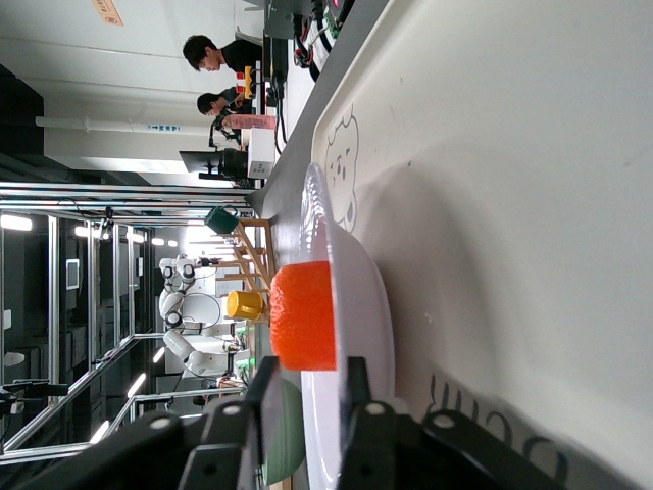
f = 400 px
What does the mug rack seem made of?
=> Wood
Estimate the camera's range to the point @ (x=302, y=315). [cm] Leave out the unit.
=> 20.0
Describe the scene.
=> The view is turned sideways and shows a robot workspace with a pale tray, a white dish, an orange and white object, a green bowl and mugs on a wooden rack. White robot arms and a metal frame stand behind the table. Two people are near some screens and equipment in the background.
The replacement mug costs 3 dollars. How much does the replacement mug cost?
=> The replacement mug costs 3 dollars.
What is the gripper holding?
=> It isn't clearly holding anything, though its dark fingers are close to the orange and white object.
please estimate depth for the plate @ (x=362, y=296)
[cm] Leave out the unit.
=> 17.5
